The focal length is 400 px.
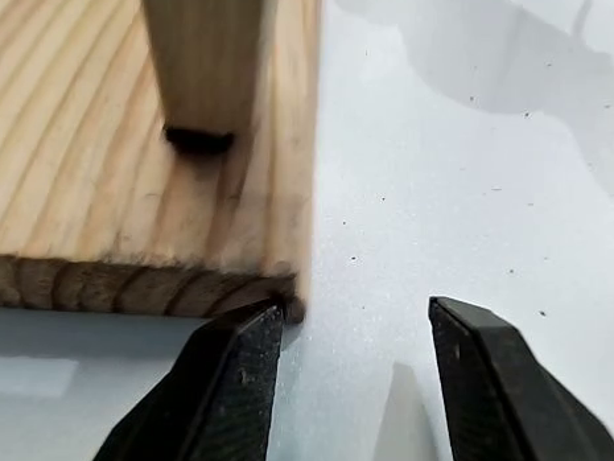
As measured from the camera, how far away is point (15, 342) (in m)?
0.103

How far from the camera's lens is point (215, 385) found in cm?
6.1

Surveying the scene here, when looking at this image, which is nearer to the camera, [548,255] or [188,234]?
[188,234]

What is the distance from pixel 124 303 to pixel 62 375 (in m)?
0.022

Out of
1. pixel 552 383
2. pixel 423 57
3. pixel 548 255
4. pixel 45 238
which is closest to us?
pixel 552 383

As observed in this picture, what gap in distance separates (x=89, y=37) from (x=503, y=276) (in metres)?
0.150

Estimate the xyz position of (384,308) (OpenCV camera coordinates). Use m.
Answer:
(0.023, 0.023, 0.114)

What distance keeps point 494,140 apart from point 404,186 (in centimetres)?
4.9

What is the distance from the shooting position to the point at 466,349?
0.068 meters

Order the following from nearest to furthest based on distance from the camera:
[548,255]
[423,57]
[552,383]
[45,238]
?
[552,383]
[45,238]
[548,255]
[423,57]

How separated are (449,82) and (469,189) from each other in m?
0.065

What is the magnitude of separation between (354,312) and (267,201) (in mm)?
40

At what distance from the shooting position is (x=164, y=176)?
0.336 ft

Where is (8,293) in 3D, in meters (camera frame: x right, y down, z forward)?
(-0.072, 0.016, 0.103)

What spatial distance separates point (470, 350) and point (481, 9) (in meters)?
0.216

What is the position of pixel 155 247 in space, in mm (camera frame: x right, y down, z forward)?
(-33, 4, 90)

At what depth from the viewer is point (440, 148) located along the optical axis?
0.157m

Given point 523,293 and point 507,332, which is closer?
point 507,332

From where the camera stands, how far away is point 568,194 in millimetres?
146

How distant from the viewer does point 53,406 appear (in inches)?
3.74

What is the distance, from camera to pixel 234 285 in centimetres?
9.5

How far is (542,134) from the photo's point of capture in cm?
16.6

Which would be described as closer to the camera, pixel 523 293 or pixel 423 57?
pixel 523 293
